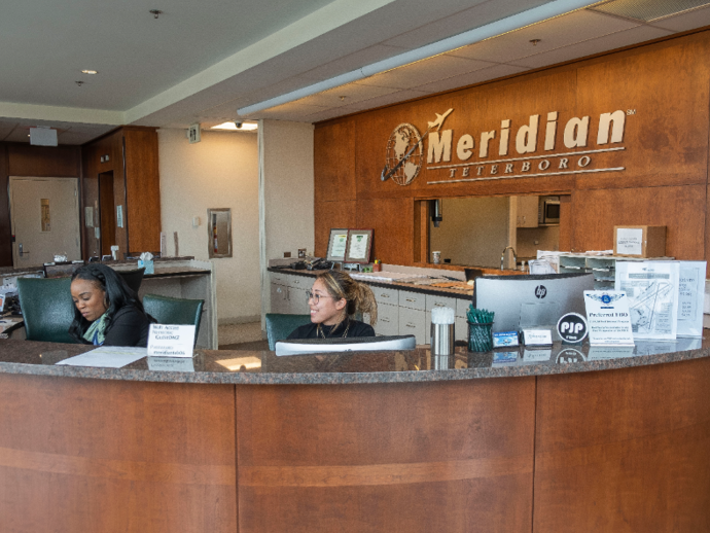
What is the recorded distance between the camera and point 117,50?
5669 millimetres

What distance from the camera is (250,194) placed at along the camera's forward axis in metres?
9.53

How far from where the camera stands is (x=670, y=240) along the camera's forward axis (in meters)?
4.45

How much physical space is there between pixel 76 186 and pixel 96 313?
843 cm

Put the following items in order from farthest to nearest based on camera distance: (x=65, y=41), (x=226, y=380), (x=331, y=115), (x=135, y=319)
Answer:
1. (x=331, y=115)
2. (x=65, y=41)
3. (x=135, y=319)
4. (x=226, y=380)

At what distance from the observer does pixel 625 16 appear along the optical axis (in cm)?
394

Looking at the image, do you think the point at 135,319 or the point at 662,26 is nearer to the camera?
the point at 135,319

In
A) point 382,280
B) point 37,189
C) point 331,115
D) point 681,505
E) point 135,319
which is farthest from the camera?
point 37,189

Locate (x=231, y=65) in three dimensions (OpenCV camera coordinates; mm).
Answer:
(-1147, -1861, 5835)

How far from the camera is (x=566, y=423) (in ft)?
7.56

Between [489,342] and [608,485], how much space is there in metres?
0.69

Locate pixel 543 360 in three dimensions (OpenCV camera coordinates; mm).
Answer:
(683, 341, 2282)

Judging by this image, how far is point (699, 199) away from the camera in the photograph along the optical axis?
4251 millimetres

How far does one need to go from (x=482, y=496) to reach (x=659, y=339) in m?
1.04

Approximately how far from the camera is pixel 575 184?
16.6ft

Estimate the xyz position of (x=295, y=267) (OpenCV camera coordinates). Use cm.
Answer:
(-74, 1, 783)

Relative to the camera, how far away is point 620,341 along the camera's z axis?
252 cm

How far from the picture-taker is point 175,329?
2.38 meters

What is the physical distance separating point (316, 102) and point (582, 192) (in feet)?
10.3

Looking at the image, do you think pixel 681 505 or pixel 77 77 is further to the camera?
pixel 77 77

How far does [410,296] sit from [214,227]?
173 inches

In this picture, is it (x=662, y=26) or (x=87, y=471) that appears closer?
(x=87, y=471)

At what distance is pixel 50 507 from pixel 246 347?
526 cm
